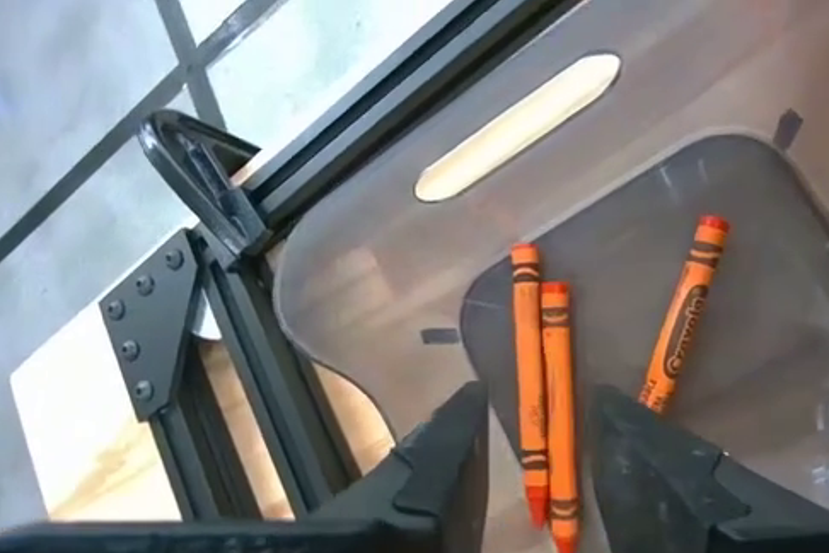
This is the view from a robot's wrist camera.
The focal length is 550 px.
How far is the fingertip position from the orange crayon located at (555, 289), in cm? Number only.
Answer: 7.5
